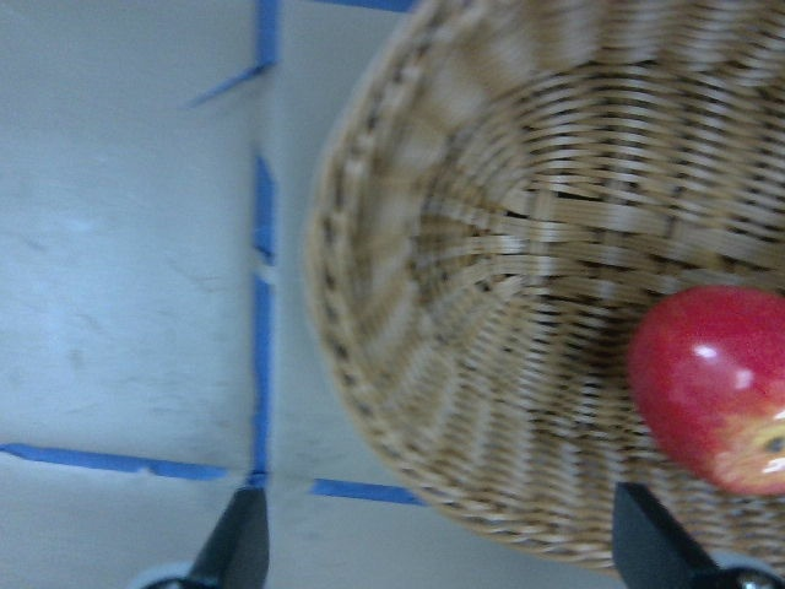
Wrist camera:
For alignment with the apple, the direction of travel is right.
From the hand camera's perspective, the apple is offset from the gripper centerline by 3.4 centimeters up.
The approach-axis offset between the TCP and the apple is 5.2 centimeters.
